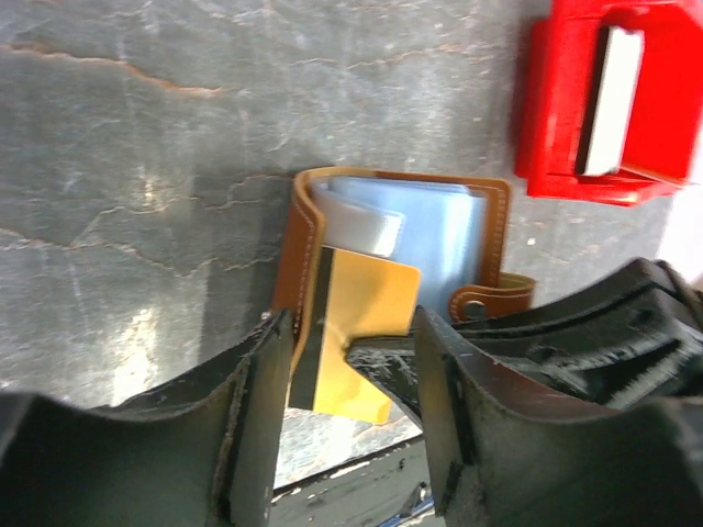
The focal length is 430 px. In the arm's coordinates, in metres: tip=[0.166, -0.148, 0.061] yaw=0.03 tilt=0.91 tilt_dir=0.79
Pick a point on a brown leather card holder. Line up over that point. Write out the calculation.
Brown leather card holder: at (303, 236)
Going straight down, the gripper lands at: (294, 295)
Offset right in the image ≈ 0.008 m
Offset up in the image ≈ 0.024 m
Image right, in the arm's axes = (cos(yaw), sin(yaw)) = (cos(0.03), sin(0.03)) = (1.000, 0.030)
Image up, in the arm's axes = (-sin(yaw), cos(yaw)) = (-0.030, 1.000)
Move = offset right × image right + offset up × image up = 0.008 × (1.000, 0.030) + 0.024 × (-0.030, 1.000) = (0.007, 0.024) m
New position = tip + move = (0.166, -0.148) + (0.007, 0.024) = (0.173, -0.124) m
Distance to move = √(0.007² + 0.024²) = 0.025 m
Lined up to begin with (within 0.02 m)? 0.025 ≥ 0.02, so no
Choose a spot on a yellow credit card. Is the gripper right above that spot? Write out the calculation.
Yellow credit card: at (368, 318)
Going straight down, the gripper lands at: (294, 295)
Offset right in the image ≈ 0.027 m
Offset up in the image ≈ -0.013 m
Image right, in the arm's axes = (cos(yaw), sin(yaw)) = (cos(0.03), sin(0.03)) = (1.000, 0.030)
Image up, in the arm's axes = (-sin(yaw), cos(yaw)) = (-0.030, 1.000)
Move = offset right × image right + offset up × image up = 0.027 × (1.000, 0.030) + (-0.013) × (-0.030, 1.000) = (0.027, -0.012) m
New position = tip + move = (0.166, -0.148) + (0.027, -0.012) = (0.193, -0.160) m
Distance to move = √(0.027² + (-0.012)²) = 0.030 m
Lined up (within 0.02 m)? 0.030 ≥ 0.02, so no
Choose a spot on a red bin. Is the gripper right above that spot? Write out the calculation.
Red bin: at (659, 110)
Going straight down, the gripper lands at: (294, 295)
Offset right in the image ≈ 0.345 m
Offset up in the image ≈ 0.082 m
Image right, in the arm's axes = (cos(yaw), sin(yaw)) = (cos(0.03), sin(0.03)) = (1.000, 0.030)
Image up, in the arm's axes = (-sin(yaw), cos(yaw)) = (-0.030, 1.000)
Move = offset right × image right + offset up × image up = 0.345 × (1.000, 0.030) + 0.082 × (-0.030, 1.000) = (0.343, 0.092) m
New position = tip + move = (0.166, -0.148) + (0.343, 0.092) = (0.509, -0.056) m
Distance to move = √(0.343² + 0.092²) = 0.355 m
Lined up (within 0.02 m)? 0.355 ≥ 0.02, so no
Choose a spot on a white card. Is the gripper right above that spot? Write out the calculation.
White card: at (610, 99)
Going straight down, the gripper lands at: (294, 295)
Offset right in the image ≈ 0.215 m
Offset up in the image ≈ 0.084 m
Image right, in the arm's axes = (cos(yaw), sin(yaw)) = (cos(0.03), sin(0.03)) = (1.000, 0.030)
Image up, in the arm's axes = (-sin(yaw), cos(yaw)) = (-0.030, 1.000)
Move = offset right × image right + offset up × image up = 0.215 × (1.000, 0.030) + 0.084 × (-0.030, 1.000) = (0.212, 0.090) m
New position = tip + move = (0.166, -0.148) + (0.212, 0.090) = (0.378, -0.058) m
Distance to move = √(0.212² + 0.090²) = 0.230 m
Lined up (within 0.02 m)? 0.230 ≥ 0.02, so no
